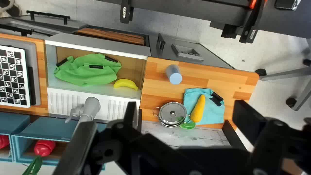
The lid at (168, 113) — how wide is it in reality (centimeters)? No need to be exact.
10 cm wide.
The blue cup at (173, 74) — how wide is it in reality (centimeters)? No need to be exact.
4 cm wide.
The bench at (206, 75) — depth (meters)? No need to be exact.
About 0.61 m from the camera.
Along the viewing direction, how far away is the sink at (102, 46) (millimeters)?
About 617 mm.
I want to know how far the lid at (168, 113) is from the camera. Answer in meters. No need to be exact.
Its depth is about 0.66 m.
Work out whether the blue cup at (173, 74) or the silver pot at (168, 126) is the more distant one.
That would be the silver pot.
